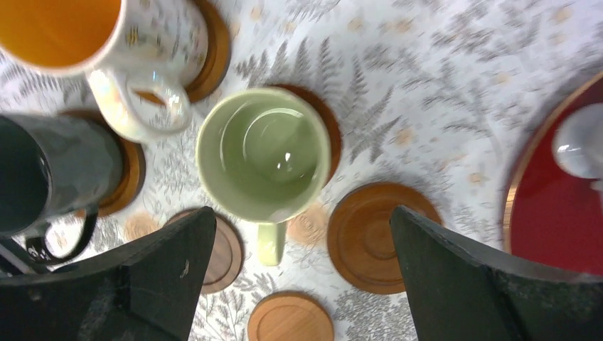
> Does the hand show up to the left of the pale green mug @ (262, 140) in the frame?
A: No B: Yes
A
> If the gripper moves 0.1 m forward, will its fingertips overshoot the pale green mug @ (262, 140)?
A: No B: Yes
A
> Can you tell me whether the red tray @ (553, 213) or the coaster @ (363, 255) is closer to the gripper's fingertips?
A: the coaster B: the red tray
A
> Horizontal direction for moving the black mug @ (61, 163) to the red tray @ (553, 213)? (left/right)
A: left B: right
B
